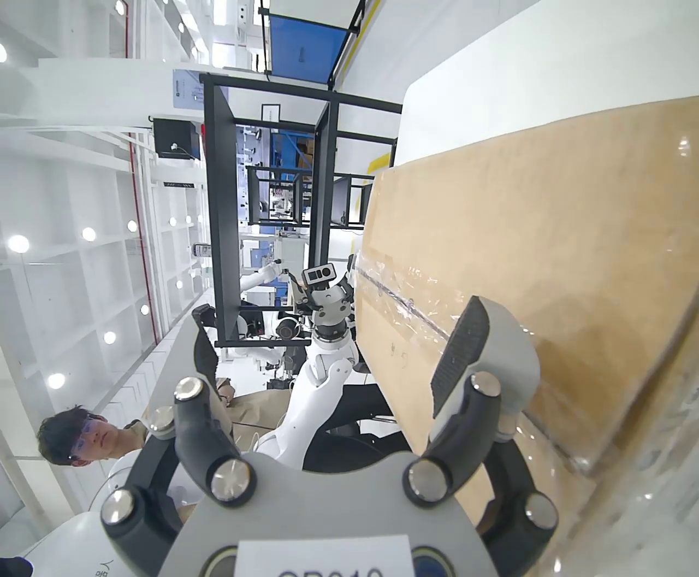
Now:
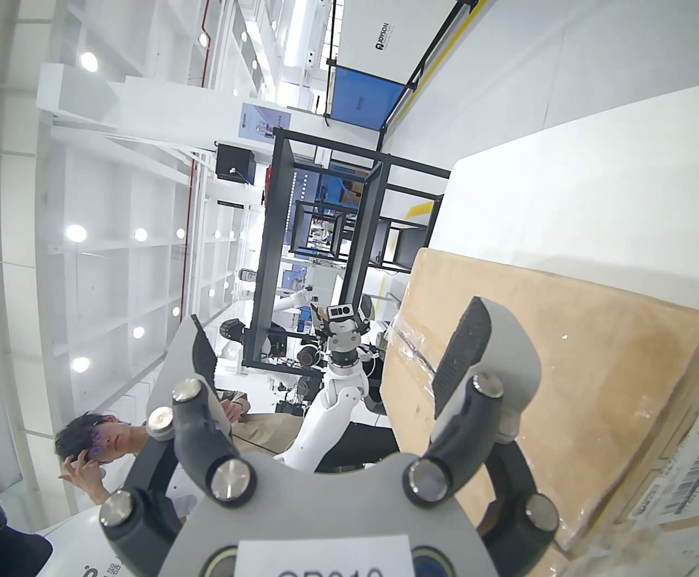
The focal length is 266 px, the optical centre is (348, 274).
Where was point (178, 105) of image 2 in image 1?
[100, 82]
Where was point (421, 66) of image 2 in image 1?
[361, 7]
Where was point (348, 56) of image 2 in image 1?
[282, 3]
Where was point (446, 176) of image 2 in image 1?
[399, 110]
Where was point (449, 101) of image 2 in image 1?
[397, 43]
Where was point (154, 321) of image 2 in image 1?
[123, 323]
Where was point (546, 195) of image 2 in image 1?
[502, 100]
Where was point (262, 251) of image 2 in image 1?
[212, 222]
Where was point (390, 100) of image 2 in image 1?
[334, 48]
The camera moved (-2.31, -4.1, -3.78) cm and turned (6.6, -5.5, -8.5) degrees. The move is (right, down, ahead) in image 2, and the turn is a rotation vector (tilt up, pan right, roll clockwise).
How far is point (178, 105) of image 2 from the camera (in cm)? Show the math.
In image 1: (100, 82)
Lens distortion: too large to triangulate
Depth by eye ≈ 302.5 cm
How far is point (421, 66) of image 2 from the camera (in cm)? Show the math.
In image 1: (361, 7)
Lens distortion: too large to triangulate
Depth by eye ≈ 291.3 cm
